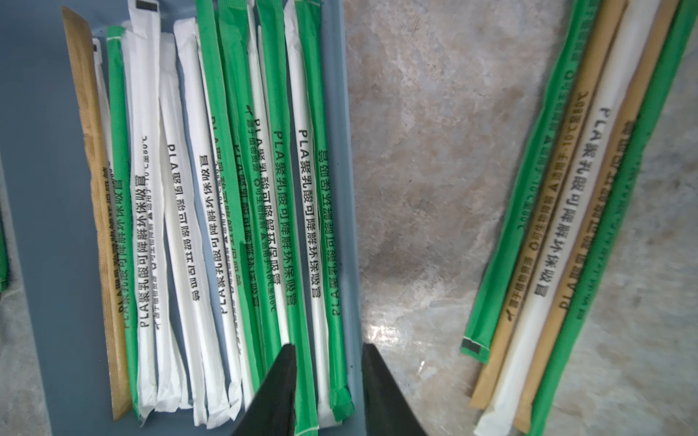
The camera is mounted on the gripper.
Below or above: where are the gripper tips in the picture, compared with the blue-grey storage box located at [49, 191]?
In the picture, the gripper tips are below the blue-grey storage box located at [49, 191].

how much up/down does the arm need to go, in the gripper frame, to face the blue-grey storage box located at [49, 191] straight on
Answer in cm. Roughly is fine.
It's 4cm up.

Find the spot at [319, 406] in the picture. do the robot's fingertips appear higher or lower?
In the picture, the robot's fingertips appear higher than the spot at [319, 406].

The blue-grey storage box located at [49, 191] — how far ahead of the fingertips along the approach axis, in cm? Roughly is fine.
Around 7cm forward.

